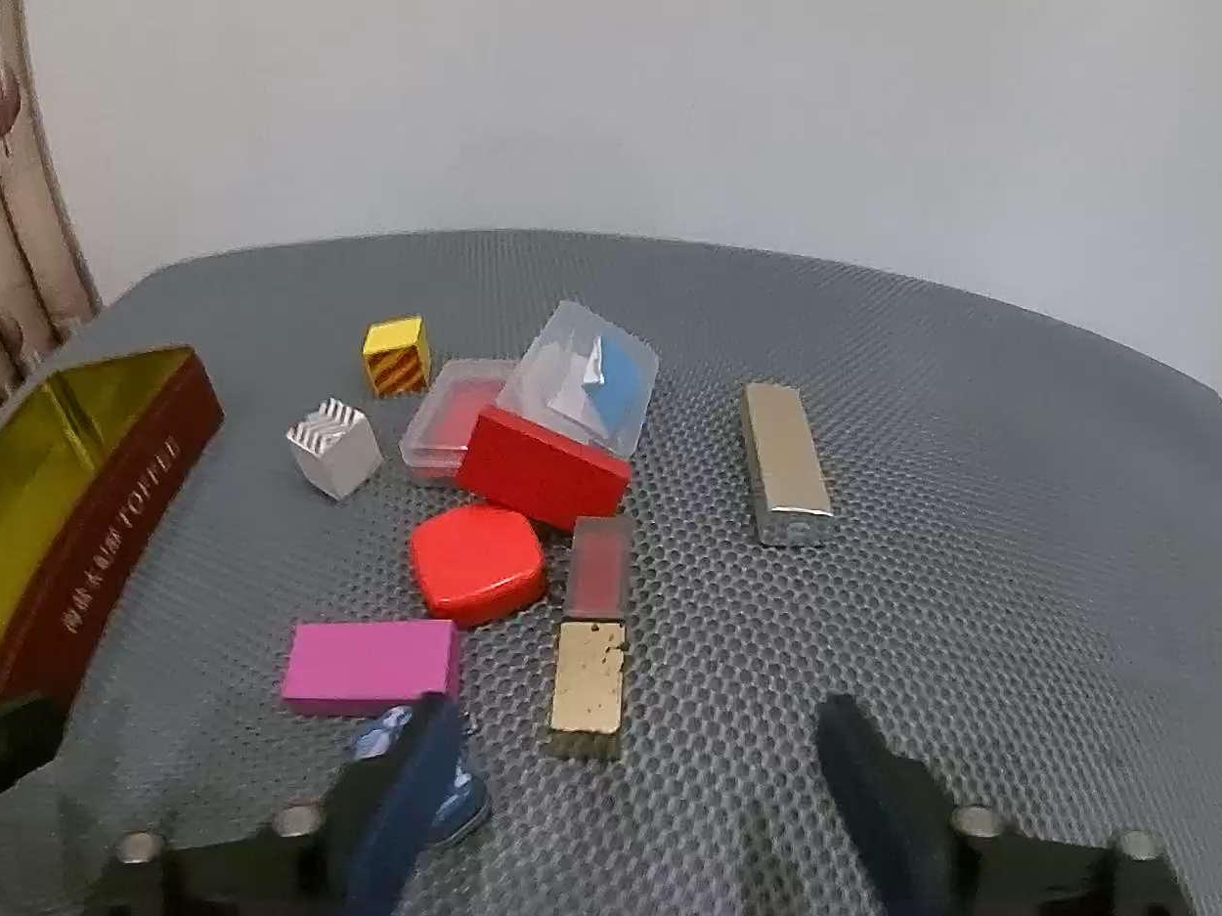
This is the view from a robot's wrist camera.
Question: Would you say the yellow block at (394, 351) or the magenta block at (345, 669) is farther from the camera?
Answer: the yellow block

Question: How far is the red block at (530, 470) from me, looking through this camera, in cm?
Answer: 23.3 centimeters

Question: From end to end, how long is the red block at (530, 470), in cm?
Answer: 6.4 centimeters

